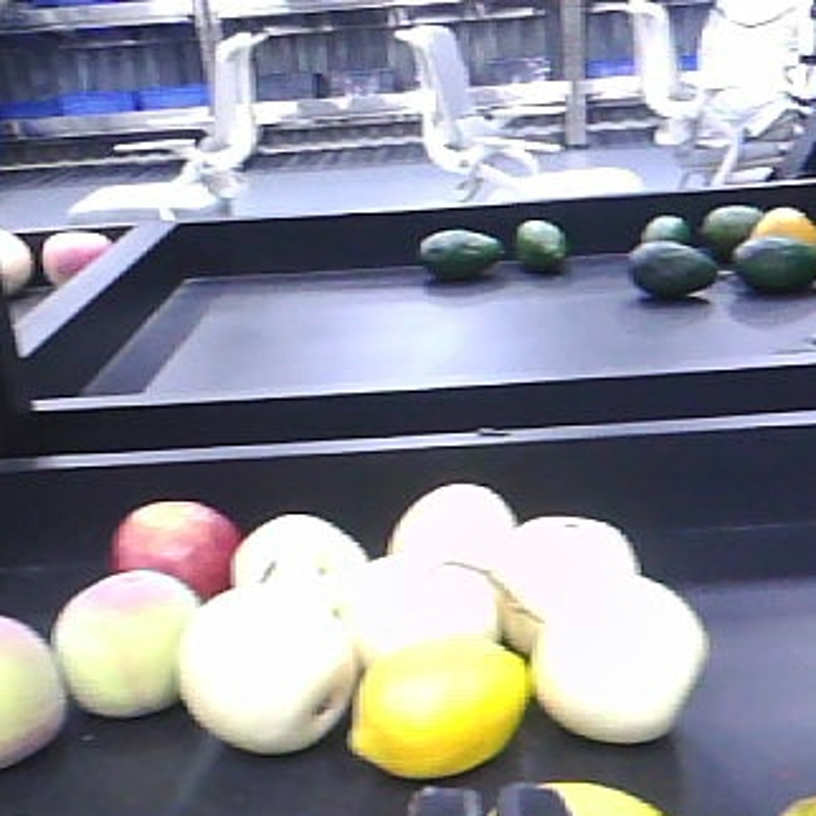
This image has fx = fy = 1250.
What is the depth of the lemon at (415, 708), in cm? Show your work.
Physical size ≈ 8.3 cm
Opposite edges: (353, 708), (525, 708)
Size in pixels = 525 - 353 = 172 px
Depth = focal length · physical size / size in pixels = 1250 · 8.3 / 172 = 60.3 cm
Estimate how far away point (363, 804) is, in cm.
59.1
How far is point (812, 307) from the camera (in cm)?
131.0
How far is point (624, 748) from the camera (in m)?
0.61
